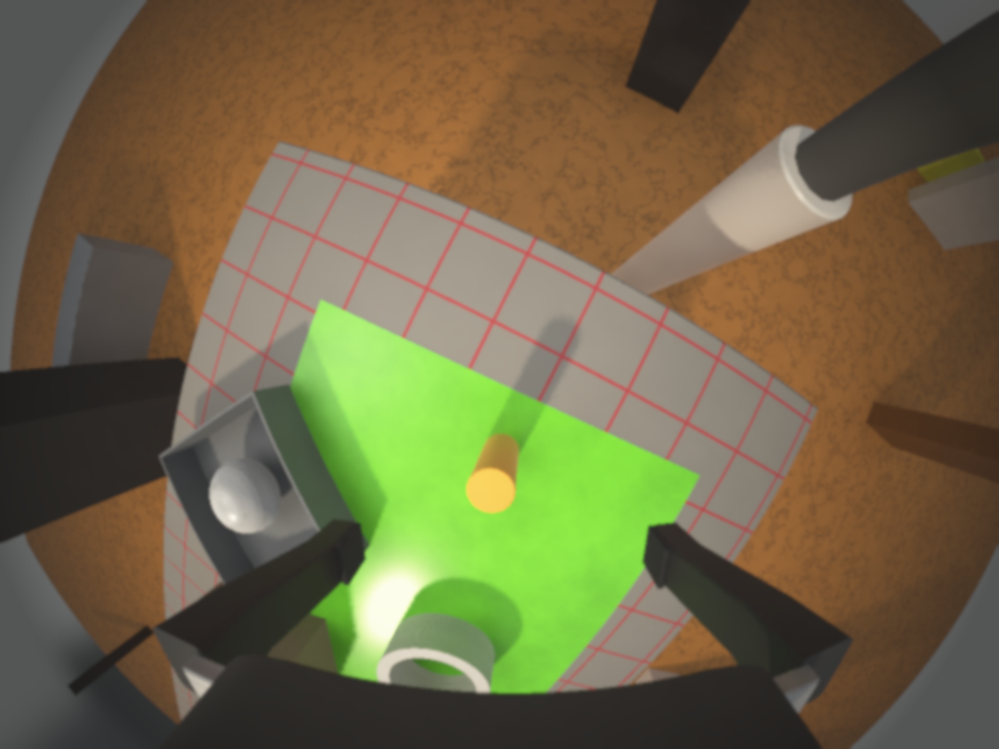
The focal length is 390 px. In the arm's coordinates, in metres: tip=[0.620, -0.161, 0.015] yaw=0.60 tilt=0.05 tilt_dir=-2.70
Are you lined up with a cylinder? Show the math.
Cylinder: at (495, 475)
Where the gripper would land: (512, 481)
Error right in the image ≈ -0.009 m
Error up in the image ≈ 0.004 m
Image right, in the arm's axes = (cos(yaw), sin(yaw)) = (cos(0.60), sin(0.60)) = (0.825, 0.565)
Image up, in the arm's axes = (-sin(yaw), cos(yaw)) = (-0.565, 0.825)
Move = error right * image right + error up * image up = -0.009 * (0.825, 0.565) + 0.004 * (-0.565, 0.825) = (-0.010, -0.002) m
Goal = tip + move = (0.620, -0.161) + (-0.010, -0.002) = (0.610, -0.163) m
Distance to move = sqrt((-0.010)^2 + (-0.002)^2) = 0.010 m
Lined up (within 0.02 m)? 0.010 < 0.02, so yes
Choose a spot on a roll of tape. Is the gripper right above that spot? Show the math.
Roll of tape: at (442, 645)
Where the gripper would land: (512, 481)
Error right in the image ≈ -0.055 m
Error up in the image ≈ -0.161 m
Image right, in the arm's axes = (cos(yaw), sin(yaw)) = (cos(0.60), sin(0.60)) = (0.825, 0.565)
Image up, in the arm's axes = (-sin(yaw), cos(yaw)) = (-0.565, 0.825)
Move = error right * image right + error up * image up = -0.055 * (0.825, 0.565) + (-0.161) * (-0.565, 0.825) = (0.046, -0.164) m
Goal = tip + move = (0.620, -0.161) + (0.046, -0.164) = (0.666, -0.325) m
Distance to move = sqrt(0.046^2 + (-0.164)^2) = 0.170 m
Lined up (within 0.02 m)? 0.170 >= 0.02, so no
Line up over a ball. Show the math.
Ball: at (245, 495)
Where the gripper would land: (512, 481)
Error right in the image ≈ -0.199 m
Error up in the image ≈ -0.037 m
Image right, in the arm's axes = (cos(yaw), sin(yaw)) = (cos(0.60), sin(0.60)) = (0.825, 0.565)
Image up, in the arm's axes = (-sin(yaw), cos(yaw)) = (-0.565, 0.825)
Move = error right * image right + error up * image up = -0.199 * (0.825, 0.565) + (-0.037) * (-0.565, 0.825) = (-0.143, -0.143) m
Goal = tip + move = (0.620, -0.161) + (-0.143, -0.143) = (0.477, -0.304) m
Distance to move = sqrt((-0.143)^2 + (-0.143)^2) = 0.202 m
Lined up before the move (within 0.02 m)? 0.202 >= 0.02, so no
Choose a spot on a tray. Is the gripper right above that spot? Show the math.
Tray: at (255, 443)
Where the gripper would land: (512, 481)
Error right in the image ≈ -0.226 m
Error up in the image ≈ -0.012 m (as if seen from straight overhead; perspective puts the point's pixel above the landing spot)
Image right, in the arm's axes = (cos(yaw), sin(yaw)) = (cos(0.60), sin(0.60)) = (0.825, 0.565)
Image up, in the arm's axes = (-sin(yaw), cos(yaw)) = (-0.565, 0.825)
Move = error right * image right + error up * image up = -0.226 * (0.825, 0.565) + (-0.012) * (-0.565, 0.825) = (-0.180, -0.138) m
Goal = tip + move = (0.620, -0.161) + (-0.180, -0.138) = (0.440, -0.299) m
Distance to move = sqrt((-0.180)^2 + (-0.138)^2) = 0.227 m
Lined up (within 0.02 m)? 0.227 >= 0.02, so no
